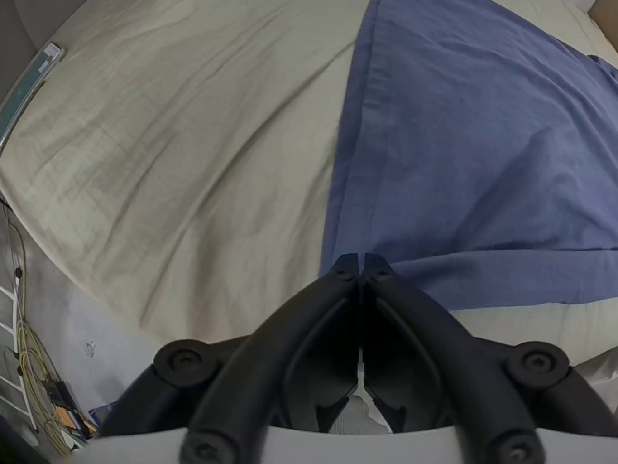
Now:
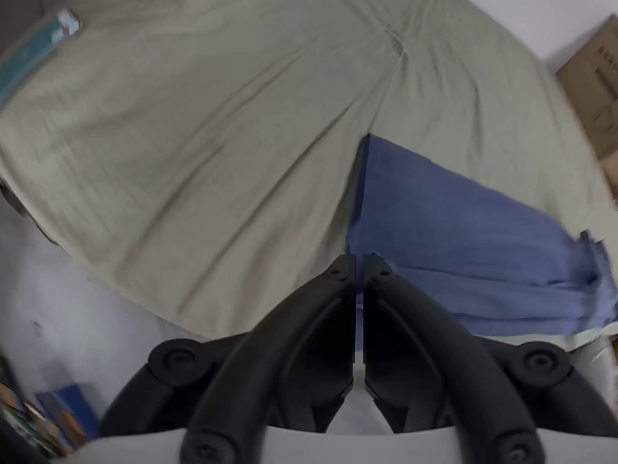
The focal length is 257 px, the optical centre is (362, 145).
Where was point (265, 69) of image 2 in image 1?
[233, 40]
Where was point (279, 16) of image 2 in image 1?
out of view
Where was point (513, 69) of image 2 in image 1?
[540, 7]
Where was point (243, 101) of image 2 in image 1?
[205, 78]
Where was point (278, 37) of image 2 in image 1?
[250, 7]
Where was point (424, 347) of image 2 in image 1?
on the gripper
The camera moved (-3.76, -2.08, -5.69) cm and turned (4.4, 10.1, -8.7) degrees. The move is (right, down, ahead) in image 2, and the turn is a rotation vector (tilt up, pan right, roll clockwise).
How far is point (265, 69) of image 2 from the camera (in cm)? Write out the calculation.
Same point in image 1: (233, 40)
Lens distortion: too large to triangulate
Depth by eye ≈ 24.3 cm
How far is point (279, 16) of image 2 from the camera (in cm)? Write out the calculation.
Same point in image 1: out of view, so can't triangulate
Depth by eye ≈ 30.1 cm
